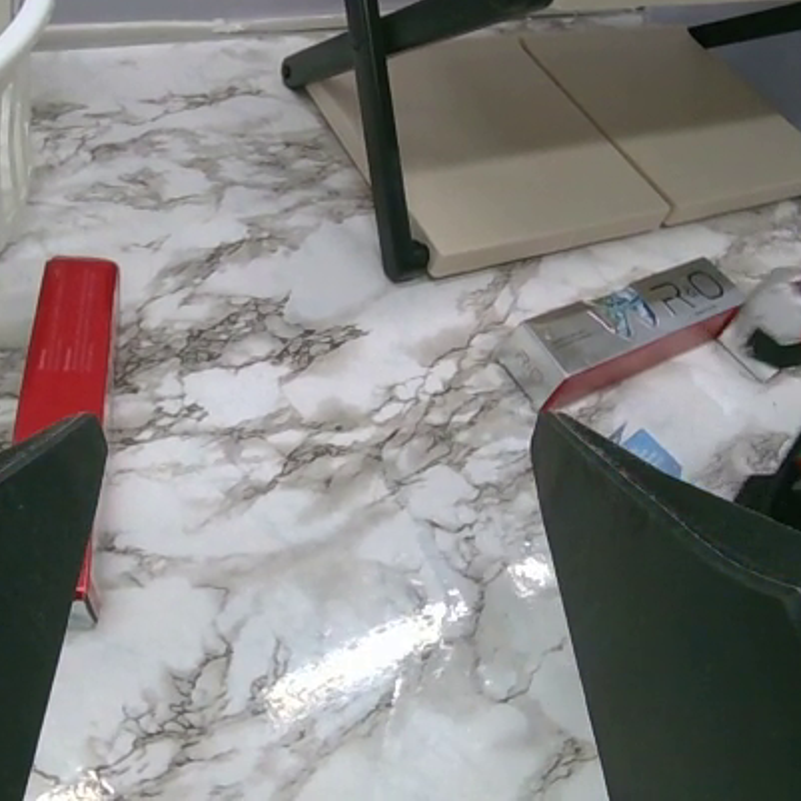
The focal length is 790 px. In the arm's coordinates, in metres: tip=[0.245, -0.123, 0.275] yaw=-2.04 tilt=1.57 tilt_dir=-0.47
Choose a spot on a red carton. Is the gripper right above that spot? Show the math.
Red carton: pixel (66, 382)
Spot straight below the gripper: (201, 743)
Gap right in the image ≈ -0.086 m
Gap up in the image ≈ 0.146 m
Image right, in the arm's axes = (cos(yaw), sin(yaw)) = (cos(-2.04), sin(-2.04)) = (-0.452, -0.892)
Image up, in the arm's axes = (-sin(yaw), cos(yaw)) = (0.892, -0.452)
Move = gap right × image right + gap up × image up = -0.086 × (-0.452, -0.892) + 0.146 × (0.892, -0.452) = (0.169, 0.011) m
Goal = tip + move = (0.245, -0.123) + (0.169, 0.011) = (0.414, -0.112) m
Length of the move = √(0.169² + 0.011²) = 0.169 m
Lined up (within 0.02 m)? 0.169 ≥ 0.02, so no
